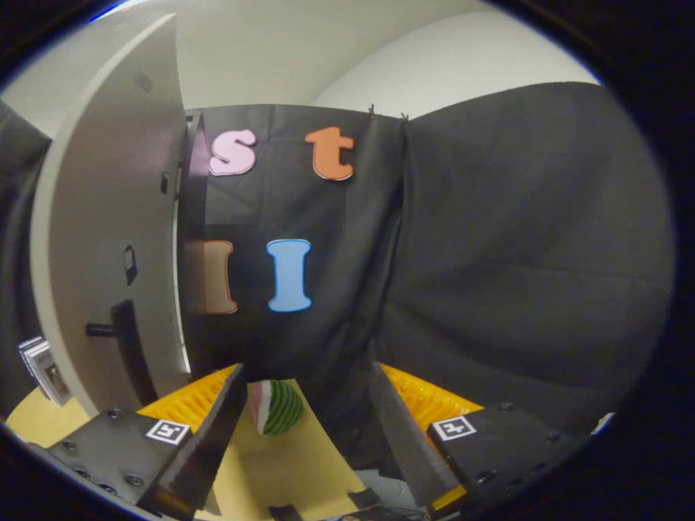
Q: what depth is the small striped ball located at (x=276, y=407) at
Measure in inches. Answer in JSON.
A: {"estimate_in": 23.1}
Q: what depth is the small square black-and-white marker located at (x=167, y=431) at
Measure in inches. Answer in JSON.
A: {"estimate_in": 1.9}
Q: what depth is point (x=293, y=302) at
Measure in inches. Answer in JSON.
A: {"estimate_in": 33.9}
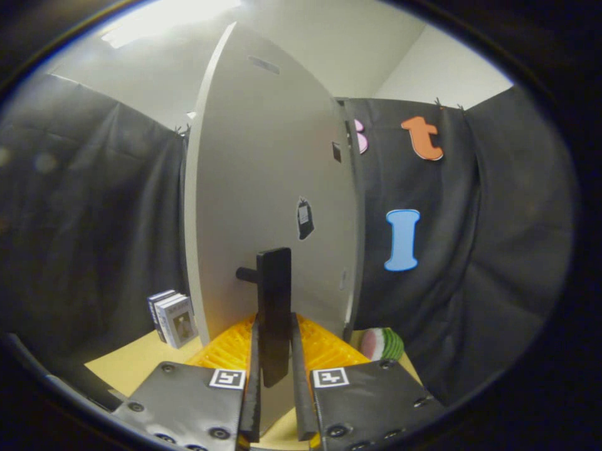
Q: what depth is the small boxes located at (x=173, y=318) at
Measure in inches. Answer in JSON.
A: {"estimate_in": 22.5}
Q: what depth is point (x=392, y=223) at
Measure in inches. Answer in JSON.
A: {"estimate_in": 30.6}
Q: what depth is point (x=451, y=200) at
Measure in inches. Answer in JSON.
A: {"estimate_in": 26.8}
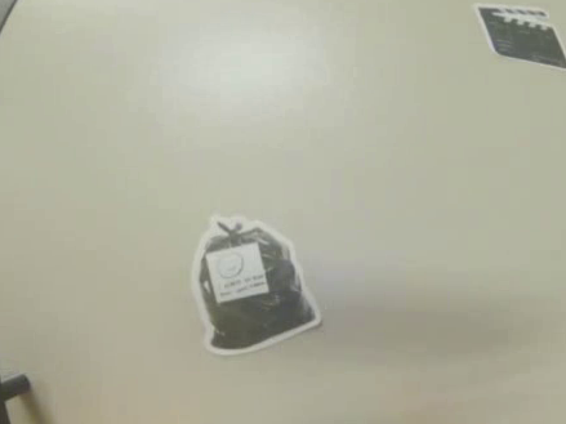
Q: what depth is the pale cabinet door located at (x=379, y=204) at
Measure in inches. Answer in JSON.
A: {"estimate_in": 5.5}
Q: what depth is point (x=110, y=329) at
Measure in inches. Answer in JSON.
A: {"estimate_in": 5.4}
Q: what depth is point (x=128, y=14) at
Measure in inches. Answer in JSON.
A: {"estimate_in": 6.6}
